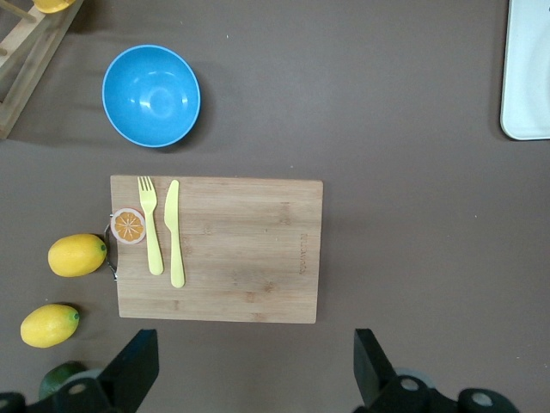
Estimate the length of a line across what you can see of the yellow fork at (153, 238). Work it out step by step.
Real size ≈ 16.0 cm
Opposite edges: (145, 176), (158, 274)
Size in the image = √((158 − 145)² + (274 − 176)²) = 99 px
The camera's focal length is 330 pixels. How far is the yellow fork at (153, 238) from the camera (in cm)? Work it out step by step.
Depth = focal length × real size / size in the image = 330 × 16.0 / 99 = 53.3 cm
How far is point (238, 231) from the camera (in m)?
0.533
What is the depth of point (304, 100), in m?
0.508
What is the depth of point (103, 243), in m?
0.531
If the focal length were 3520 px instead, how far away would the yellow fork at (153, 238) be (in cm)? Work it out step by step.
Depth = focal length × real size / size in the image = 3520 × 16.0 / 99 = 568.9 cm
